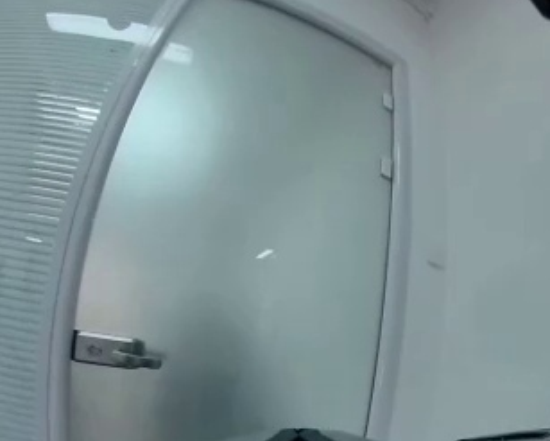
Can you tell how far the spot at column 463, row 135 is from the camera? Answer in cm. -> About 103.4 centimetres
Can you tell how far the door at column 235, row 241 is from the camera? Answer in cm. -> About 69.7 centimetres
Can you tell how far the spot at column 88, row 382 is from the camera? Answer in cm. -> About 47.8 centimetres
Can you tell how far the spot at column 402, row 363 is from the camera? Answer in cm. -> About 74.5 centimetres
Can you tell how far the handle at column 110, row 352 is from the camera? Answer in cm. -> About 51.7 centimetres
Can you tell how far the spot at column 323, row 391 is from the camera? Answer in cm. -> About 66.1 centimetres
